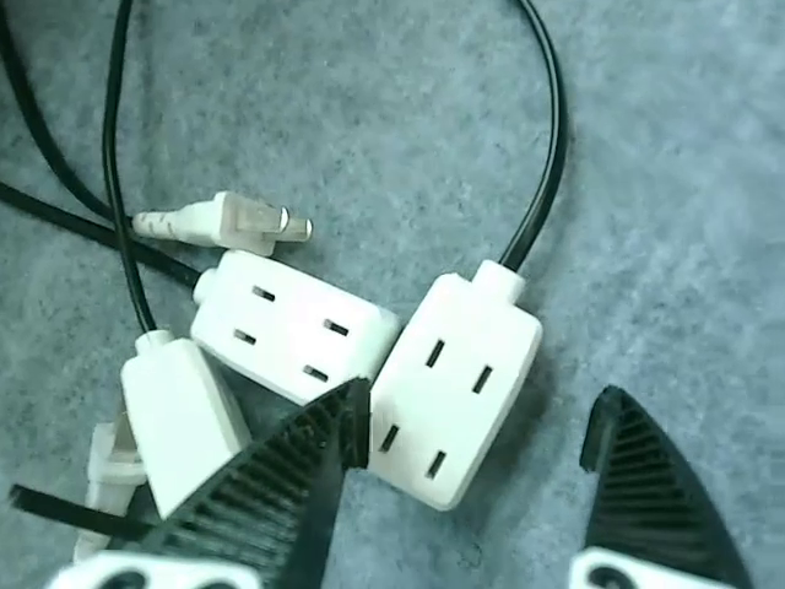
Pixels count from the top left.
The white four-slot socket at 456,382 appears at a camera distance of 14 centimetres.
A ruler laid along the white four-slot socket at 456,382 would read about 6 centimetres.
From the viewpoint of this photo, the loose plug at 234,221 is 16 centimetres away.
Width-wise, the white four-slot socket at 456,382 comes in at 3 centimetres.
